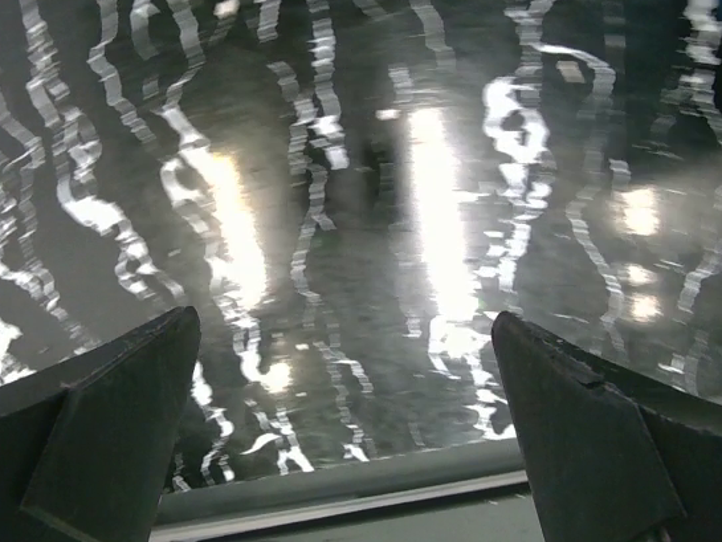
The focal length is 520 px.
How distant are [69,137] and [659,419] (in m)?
0.271

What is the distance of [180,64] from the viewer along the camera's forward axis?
9.52 inches

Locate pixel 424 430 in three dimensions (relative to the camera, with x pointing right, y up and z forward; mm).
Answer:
(37, -94, 307)

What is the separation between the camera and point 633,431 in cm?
7.8

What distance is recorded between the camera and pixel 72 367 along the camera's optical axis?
0.316ft

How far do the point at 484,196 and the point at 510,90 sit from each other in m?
0.053

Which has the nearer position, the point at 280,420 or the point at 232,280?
the point at 232,280

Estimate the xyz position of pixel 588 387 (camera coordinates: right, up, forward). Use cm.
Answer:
(4.1, -2.1, 9.3)

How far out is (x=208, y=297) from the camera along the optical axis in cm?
27.7

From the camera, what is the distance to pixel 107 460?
96mm

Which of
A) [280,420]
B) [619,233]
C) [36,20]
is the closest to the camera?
[36,20]

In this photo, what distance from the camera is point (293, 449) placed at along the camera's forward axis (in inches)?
12.13

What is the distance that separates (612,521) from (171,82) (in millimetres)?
245

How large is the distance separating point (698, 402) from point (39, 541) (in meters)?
0.107

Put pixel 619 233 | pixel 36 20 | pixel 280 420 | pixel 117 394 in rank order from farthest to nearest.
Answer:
pixel 280 420, pixel 619 233, pixel 36 20, pixel 117 394

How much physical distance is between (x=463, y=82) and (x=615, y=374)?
18.8 centimetres

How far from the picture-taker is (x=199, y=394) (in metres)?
0.295

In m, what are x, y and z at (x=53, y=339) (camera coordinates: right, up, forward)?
(-0.170, -0.038, 0.282)

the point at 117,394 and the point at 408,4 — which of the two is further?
the point at 408,4

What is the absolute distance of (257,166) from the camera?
25.7cm

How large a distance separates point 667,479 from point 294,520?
0.989ft

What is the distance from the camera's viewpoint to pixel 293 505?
0.330 metres

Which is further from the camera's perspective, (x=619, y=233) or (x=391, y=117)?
(x=619, y=233)
